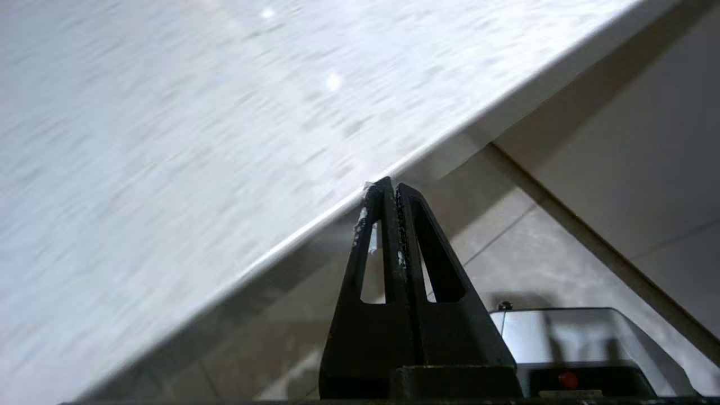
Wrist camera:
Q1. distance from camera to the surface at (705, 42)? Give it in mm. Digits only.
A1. 394

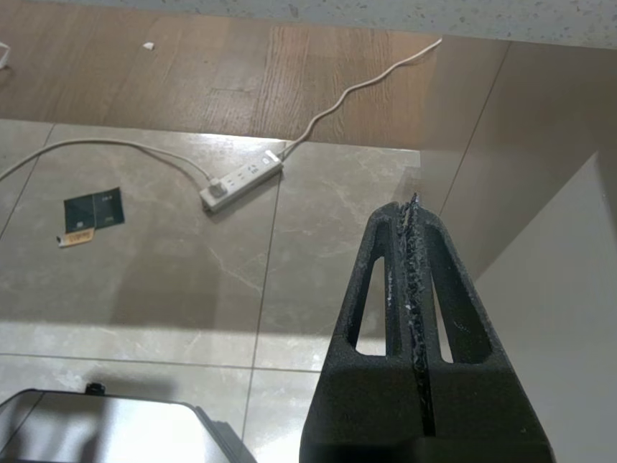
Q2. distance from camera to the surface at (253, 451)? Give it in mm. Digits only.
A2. 884

